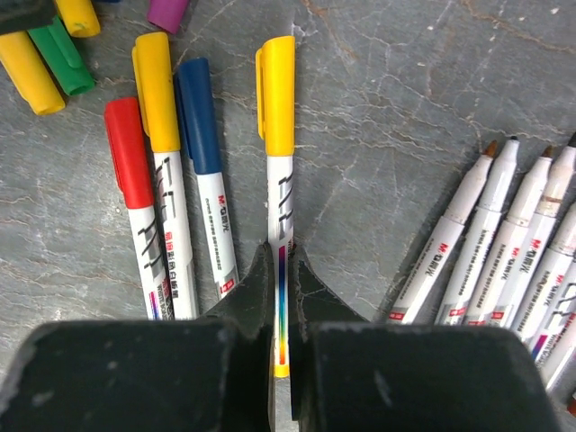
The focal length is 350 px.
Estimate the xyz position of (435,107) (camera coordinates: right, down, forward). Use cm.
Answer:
(5.9, -4.4, 14.1)

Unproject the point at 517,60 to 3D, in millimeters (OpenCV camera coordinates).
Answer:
(91, -62, 137)

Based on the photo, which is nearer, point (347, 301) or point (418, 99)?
point (418, 99)

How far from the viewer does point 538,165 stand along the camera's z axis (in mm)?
142

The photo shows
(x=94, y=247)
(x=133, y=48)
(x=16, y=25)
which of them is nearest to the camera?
(x=16, y=25)

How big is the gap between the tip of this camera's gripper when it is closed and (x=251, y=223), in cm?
2.0

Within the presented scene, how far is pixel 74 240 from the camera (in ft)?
0.493

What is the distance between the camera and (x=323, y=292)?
0.310 feet

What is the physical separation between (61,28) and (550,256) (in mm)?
213

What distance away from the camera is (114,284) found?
6.14 inches

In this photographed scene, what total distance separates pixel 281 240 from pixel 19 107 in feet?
0.377

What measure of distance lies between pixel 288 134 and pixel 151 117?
0.051 m

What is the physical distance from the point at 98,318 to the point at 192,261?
0.184 feet

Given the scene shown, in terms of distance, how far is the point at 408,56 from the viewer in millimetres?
136

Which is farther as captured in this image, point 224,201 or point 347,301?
point 347,301

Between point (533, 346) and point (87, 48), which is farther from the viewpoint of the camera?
point (533, 346)

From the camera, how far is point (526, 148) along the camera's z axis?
5.76 inches

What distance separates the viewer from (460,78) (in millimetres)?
138

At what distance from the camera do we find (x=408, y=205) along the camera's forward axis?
0.495ft

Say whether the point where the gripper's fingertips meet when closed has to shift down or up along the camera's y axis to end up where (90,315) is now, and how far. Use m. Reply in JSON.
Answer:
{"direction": "down", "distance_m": 0.028}

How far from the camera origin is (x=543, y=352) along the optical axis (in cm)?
16.0

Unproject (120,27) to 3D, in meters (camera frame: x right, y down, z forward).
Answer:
(-0.063, -0.071, 0.130)

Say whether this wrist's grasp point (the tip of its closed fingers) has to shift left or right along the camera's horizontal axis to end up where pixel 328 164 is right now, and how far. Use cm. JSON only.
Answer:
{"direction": "right", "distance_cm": 1.8}

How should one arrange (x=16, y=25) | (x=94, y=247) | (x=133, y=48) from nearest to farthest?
(x=16, y=25), (x=133, y=48), (x=94, y=247)

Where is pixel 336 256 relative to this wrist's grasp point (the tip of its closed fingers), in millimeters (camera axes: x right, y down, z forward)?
(23, 1, 7)

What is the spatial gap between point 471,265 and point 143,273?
0.138 metres

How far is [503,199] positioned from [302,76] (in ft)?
0.316
